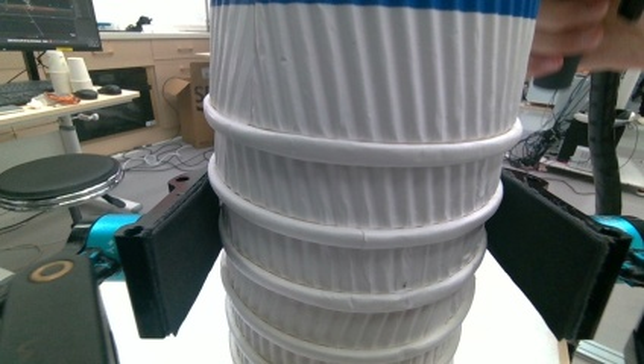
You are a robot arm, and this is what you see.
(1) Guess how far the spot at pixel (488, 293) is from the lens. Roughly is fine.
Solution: approximately 18 in
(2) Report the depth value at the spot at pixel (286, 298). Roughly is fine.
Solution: approximately 3 in
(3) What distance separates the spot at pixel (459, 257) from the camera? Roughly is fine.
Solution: approximately 3 in
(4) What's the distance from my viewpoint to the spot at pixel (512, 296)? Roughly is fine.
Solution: approximately 17 in
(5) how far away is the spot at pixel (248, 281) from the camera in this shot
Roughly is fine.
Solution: approximately 3 in
